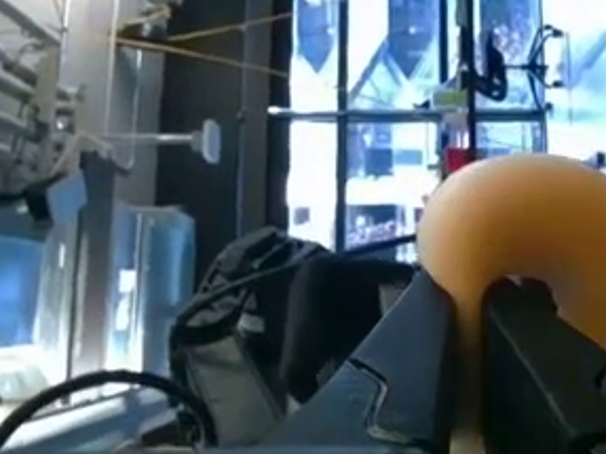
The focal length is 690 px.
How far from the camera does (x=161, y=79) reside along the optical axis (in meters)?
4.437

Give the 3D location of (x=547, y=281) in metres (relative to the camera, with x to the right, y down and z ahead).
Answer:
(0.036, 0.008, 0.096)

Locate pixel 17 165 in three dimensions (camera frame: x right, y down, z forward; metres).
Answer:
(-1.195, -0.266, 3.114)

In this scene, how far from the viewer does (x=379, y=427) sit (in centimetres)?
6.1

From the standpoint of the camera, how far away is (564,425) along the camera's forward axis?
0.204ft

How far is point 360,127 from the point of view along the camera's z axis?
427.2 centimetres

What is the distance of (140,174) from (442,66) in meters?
1.942

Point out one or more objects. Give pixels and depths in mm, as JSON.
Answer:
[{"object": "tan underside", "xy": [562, 258], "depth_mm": 95}]

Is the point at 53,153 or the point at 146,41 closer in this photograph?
the point at 53,153

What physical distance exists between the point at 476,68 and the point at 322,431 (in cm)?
425.0

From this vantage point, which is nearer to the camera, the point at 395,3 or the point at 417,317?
the point at 417,317

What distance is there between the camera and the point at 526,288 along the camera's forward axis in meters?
0.099

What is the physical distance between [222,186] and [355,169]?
2.665 feet

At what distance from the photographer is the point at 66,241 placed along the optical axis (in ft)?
10.952

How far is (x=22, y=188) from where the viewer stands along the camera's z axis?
9.895 ft

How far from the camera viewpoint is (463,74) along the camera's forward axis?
3968 mm

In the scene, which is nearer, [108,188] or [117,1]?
[108,188]
